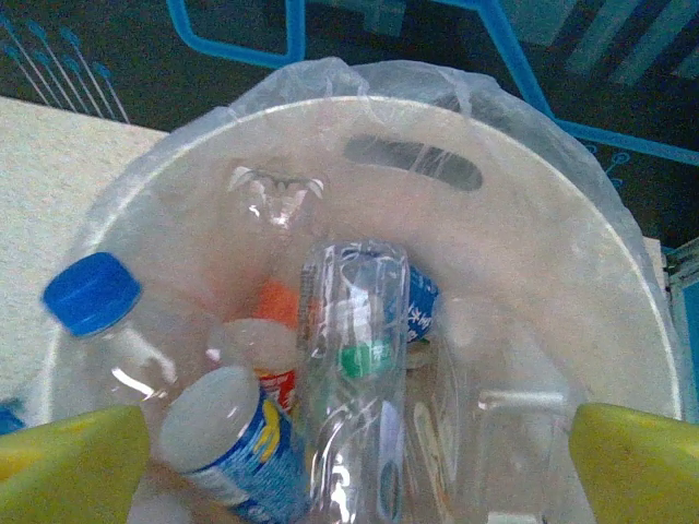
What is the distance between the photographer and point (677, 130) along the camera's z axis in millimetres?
413

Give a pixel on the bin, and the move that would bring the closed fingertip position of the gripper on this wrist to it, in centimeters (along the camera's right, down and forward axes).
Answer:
(546, 246), offset (11.3, -4.6, 15.6)

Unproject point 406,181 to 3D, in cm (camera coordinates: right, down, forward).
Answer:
(3.7, -5.6, 28.2)

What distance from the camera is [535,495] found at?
0.198m

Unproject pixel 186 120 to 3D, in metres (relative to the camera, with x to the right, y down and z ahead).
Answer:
(-0.211, -0.186, 0.543)

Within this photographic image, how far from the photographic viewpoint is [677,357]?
0.611ft

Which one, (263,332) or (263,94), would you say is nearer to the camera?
(263,94)

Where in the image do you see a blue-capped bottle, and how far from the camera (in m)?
(93,293), 0.150 m

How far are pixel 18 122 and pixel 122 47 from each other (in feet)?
0.714

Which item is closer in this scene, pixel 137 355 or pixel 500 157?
pixel 137 355

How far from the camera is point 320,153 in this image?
252mm

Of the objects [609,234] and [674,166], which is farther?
[674,166]

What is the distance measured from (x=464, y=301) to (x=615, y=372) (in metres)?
0.121

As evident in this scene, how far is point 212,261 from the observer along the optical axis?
0.833ft

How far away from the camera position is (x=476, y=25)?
36.2 cm

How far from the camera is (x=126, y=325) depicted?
0.165 m

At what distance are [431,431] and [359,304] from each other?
0.100 metres

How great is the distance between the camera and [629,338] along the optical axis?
206 mm

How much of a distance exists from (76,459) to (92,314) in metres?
0.094
